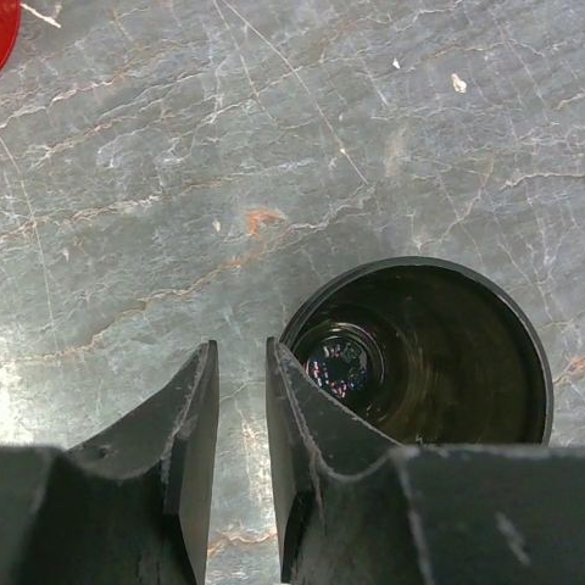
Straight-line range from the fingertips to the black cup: 3.4in.
